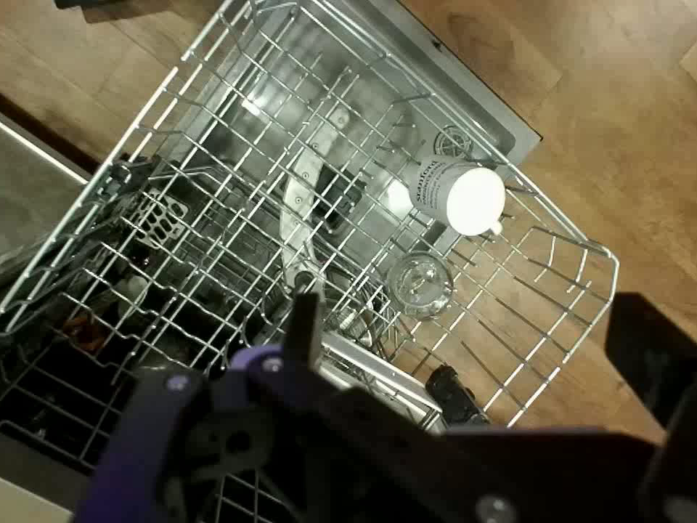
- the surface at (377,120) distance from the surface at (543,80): 78 centimetres
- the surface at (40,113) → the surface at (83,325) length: 72 centimetres
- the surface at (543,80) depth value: 129 centimetres
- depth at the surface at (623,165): 136 centimetres
